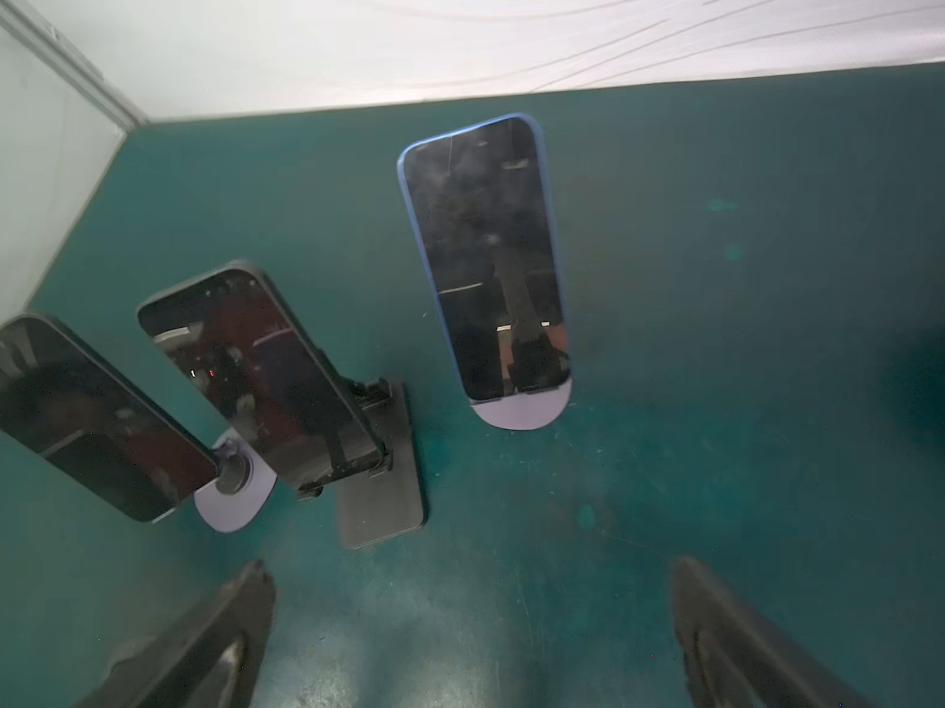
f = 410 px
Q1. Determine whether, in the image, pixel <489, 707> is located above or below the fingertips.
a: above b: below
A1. b

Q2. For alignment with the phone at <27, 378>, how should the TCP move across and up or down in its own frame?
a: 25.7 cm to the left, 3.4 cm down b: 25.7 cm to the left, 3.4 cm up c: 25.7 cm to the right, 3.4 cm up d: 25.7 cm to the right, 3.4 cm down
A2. a

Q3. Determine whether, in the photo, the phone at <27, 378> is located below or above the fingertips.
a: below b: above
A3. b

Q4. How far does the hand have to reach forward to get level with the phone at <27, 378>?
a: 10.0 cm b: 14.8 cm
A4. b

